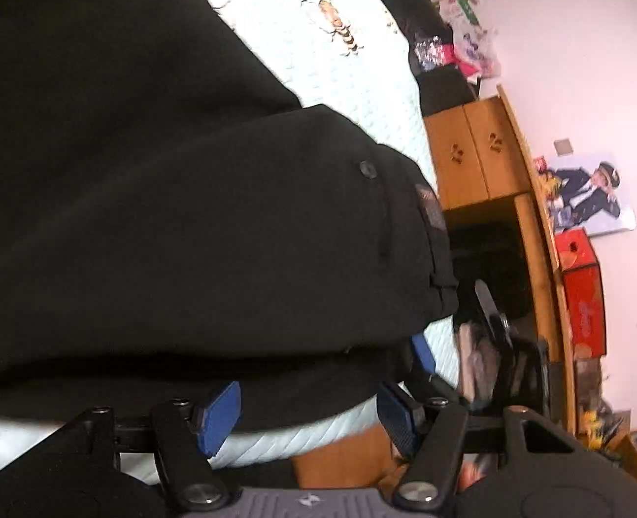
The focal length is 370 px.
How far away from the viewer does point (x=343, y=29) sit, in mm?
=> 499
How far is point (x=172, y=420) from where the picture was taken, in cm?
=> 8.2
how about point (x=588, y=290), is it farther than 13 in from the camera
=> yep
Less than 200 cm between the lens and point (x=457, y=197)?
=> yep
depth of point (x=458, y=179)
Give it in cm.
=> 120.2
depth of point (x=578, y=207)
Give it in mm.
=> 1293
